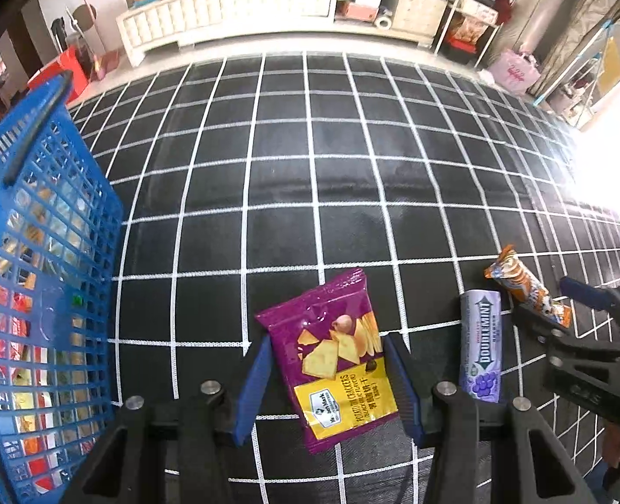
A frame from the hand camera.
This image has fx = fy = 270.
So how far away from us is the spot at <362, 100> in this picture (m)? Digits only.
0.230
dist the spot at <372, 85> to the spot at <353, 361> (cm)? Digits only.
27.0
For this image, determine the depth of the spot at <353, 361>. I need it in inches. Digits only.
4.2
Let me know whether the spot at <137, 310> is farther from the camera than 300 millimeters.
no
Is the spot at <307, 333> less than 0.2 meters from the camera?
yes
